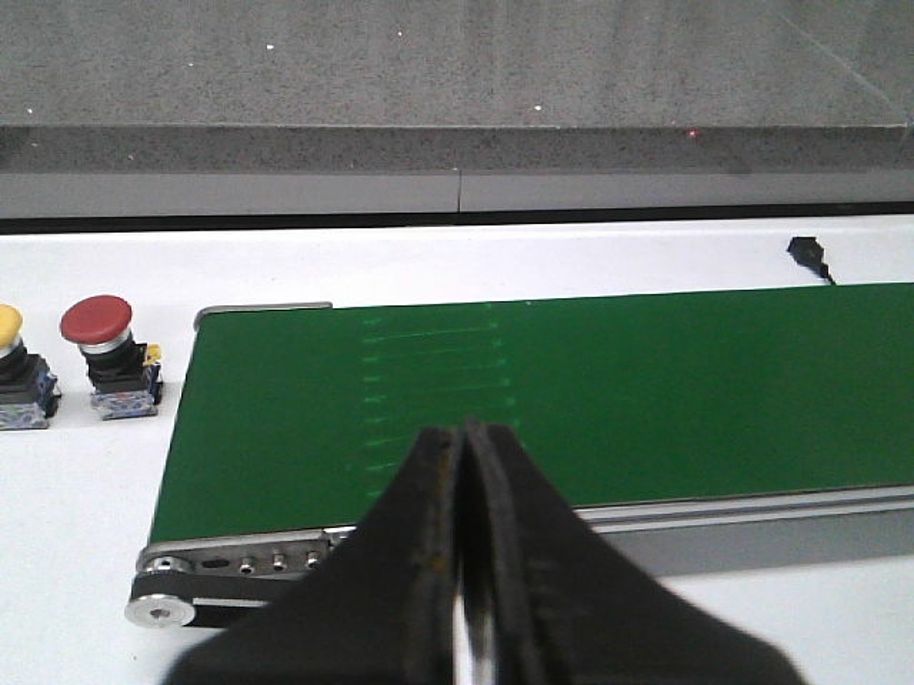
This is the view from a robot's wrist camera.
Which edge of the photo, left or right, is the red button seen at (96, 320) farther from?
right
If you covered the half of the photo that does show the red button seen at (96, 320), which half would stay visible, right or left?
right
